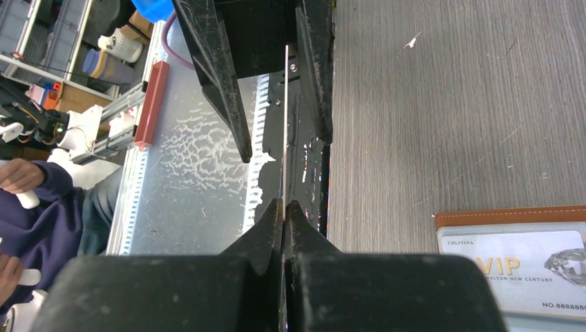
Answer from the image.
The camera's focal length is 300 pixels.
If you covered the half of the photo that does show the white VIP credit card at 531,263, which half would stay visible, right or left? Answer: left
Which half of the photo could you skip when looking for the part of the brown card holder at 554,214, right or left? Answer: left
